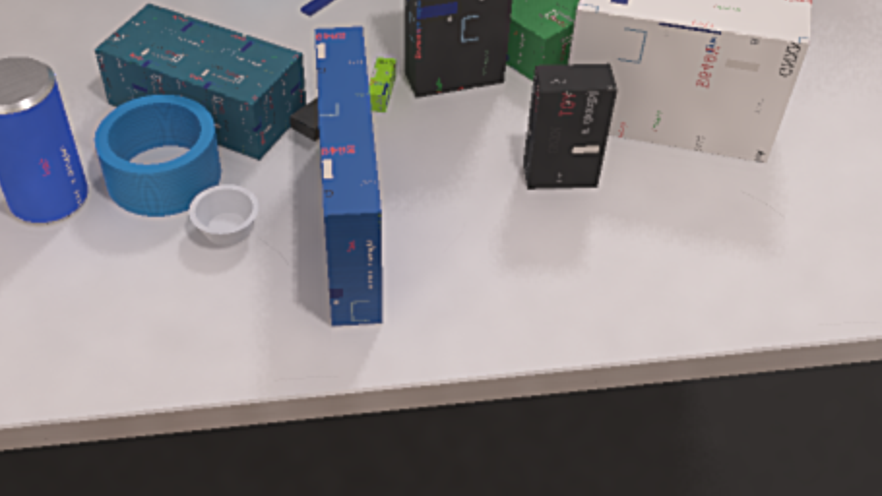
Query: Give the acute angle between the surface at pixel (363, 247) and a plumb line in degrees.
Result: roughly 0°
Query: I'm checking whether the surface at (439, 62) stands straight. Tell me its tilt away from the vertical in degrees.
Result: roughly 0°
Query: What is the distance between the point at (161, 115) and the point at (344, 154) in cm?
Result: roughly 23.0 cm
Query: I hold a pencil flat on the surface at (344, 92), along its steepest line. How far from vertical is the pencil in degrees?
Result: roughly 90°
